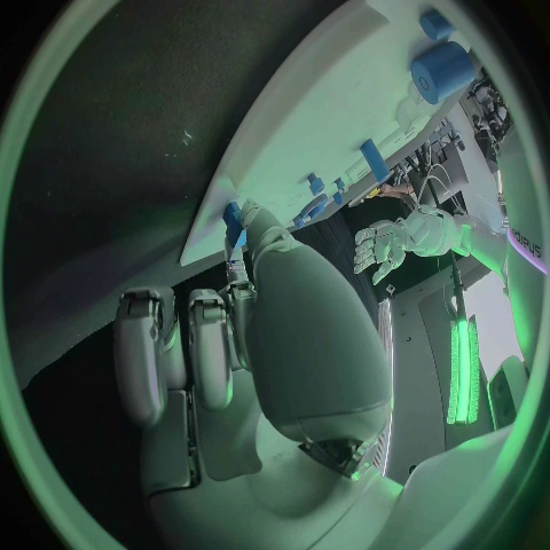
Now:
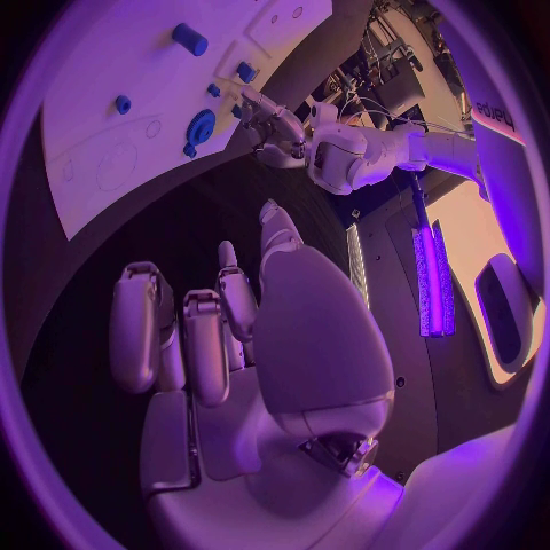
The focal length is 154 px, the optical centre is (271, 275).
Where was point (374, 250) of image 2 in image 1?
[405, 330]
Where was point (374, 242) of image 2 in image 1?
[406, 322]
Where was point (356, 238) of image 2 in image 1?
[388, 315]
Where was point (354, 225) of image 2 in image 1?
[387, 300]
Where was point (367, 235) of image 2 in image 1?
[399, 313]
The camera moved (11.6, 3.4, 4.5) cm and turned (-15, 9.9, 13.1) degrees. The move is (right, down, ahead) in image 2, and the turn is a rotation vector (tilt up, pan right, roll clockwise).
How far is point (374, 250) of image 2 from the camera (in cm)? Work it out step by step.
In image 1: (405, 330)
Lens distortion: too large to triangulate
Depth ~ 194.2 cm
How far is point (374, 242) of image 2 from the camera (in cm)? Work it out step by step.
In image 1: (406, 322)
Lens distortion: too large to triangulate
Depth ~ 200.9 cm
